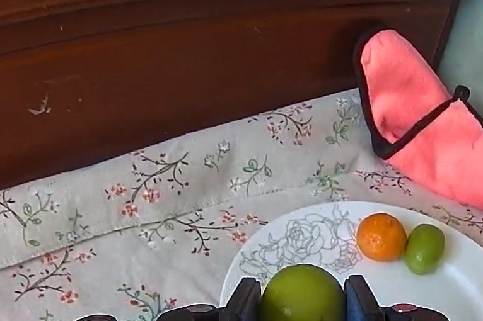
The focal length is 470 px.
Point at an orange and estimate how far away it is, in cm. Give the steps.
Position in the image: (381, 238)
Edge pixels: (358, 229), (405, 245)
Span in pixels = sqrt((405 - 358)^2 + (245 - 229)^2) = 50 px
Physical span: about 3.4 cm
Distance from the camera = focal length * physical span / span in pixels = 470 * 3.4 / 50 = 32.0 cm
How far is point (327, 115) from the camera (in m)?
0.389
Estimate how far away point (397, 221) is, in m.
0.313
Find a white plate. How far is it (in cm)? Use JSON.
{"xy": [471, 286], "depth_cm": 31.0}
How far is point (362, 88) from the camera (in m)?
0.389
